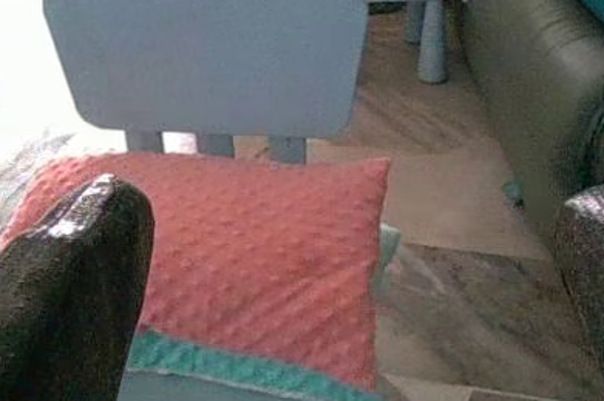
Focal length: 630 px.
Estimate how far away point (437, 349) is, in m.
1.077
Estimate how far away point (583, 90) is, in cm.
90.8
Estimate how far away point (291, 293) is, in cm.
60.2
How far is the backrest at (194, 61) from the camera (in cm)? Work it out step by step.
True size ≈ 35.5 cm
Edges: (57, 52), (356, 72)
Size in pixels = √((356 − 57)² + (72 − 52)²) = 300 px
Depth = focal length × true size / size in pixels = 630 × 35.5 / 300 = 74.5 cm
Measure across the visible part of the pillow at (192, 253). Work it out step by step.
True size ≈ 23.9 cm
Edges: (189, 374), (196, 157)
Size in pixels = √((196 − 189)² + (374 − 157)²) = 217 px
